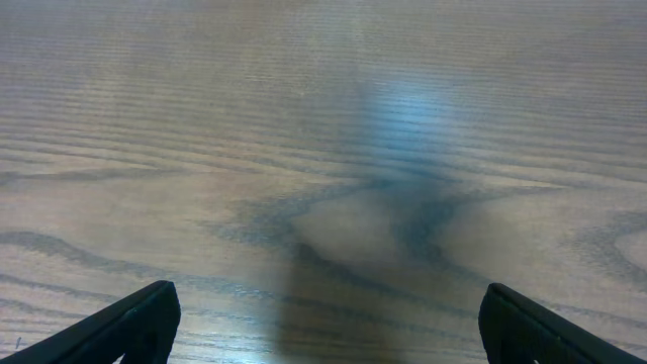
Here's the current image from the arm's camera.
Between the spot at pixel <558, 305> and the spot at pixel <553, 123>, how far is it? I need it in cm. No need to be exact. Format: JSON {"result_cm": 12}
Can you tell how far the spot at pixel <249, 132> is from the camera? I need it in cm. No need to be exact. Format: JSON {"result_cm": 23}
The spot at pixel <264, 228> is how far from the spot at pixel <300, 93>? I need it in cm. No need to be exact. Format: JSON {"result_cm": 10}
Now find how far the spot at pixel <249, 132> is from the spot at pixel <538, 290>. I need it in cm. No need to be exact. Format: JSON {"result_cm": 20}
What's the distance to the spot at pixel <264, 228> from the camera position? I need it in cm. No need to be exact. Format: JSON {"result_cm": 20}
